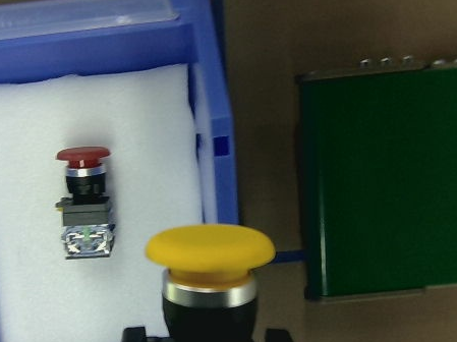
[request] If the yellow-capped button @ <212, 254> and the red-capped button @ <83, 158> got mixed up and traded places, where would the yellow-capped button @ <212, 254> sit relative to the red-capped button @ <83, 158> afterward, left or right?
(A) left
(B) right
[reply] A
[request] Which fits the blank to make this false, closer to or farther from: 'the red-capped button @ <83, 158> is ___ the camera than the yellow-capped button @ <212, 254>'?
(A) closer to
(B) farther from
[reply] A
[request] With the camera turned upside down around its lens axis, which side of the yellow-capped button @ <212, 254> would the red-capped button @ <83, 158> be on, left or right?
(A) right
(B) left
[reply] A
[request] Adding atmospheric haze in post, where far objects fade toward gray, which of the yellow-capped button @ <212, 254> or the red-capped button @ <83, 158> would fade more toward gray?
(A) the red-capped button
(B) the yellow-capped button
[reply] A
